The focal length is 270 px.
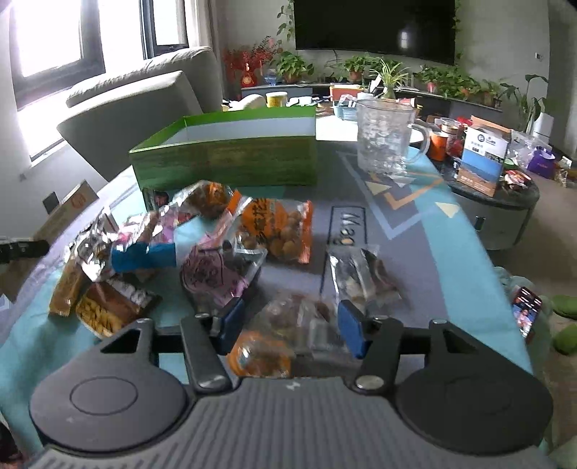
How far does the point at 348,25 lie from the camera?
1803mm

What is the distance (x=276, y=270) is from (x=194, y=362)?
158mm

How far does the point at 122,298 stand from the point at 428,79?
2.720m

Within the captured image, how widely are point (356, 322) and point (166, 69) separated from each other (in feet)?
2.562

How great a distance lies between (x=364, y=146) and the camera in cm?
34.1

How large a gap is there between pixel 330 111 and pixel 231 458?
47.22 inches

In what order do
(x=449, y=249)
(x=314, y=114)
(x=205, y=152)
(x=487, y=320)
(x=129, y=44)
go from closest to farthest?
(x=487, y=320), (x=449, y=249), (x=205, y=152), (x=314, y=114), (x=129, y=44)

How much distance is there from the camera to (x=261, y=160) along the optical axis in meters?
0.322

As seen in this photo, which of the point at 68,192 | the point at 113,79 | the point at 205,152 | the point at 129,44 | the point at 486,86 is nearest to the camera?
the point at 205,152

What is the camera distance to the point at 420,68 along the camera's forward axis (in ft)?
6.362

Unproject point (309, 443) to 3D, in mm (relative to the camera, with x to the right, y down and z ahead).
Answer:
(3, 36, 37)

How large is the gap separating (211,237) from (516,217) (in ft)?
3.068

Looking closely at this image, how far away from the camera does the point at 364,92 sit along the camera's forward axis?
1.063 meters

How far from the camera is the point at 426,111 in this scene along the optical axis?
2.062m

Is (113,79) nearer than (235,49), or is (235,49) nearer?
(113,79)

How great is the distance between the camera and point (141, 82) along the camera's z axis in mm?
542

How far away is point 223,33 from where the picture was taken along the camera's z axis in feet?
6.253

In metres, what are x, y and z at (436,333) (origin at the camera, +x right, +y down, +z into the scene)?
(0.048, 0.031, 0.076)

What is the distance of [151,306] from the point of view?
0.187m

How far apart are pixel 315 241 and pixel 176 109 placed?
0.575 metres

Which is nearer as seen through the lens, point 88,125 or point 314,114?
point 314,114

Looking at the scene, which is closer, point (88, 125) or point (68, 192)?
point (88, 125)

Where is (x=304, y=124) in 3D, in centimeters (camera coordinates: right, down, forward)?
(2.5, -21.3, 46.3)
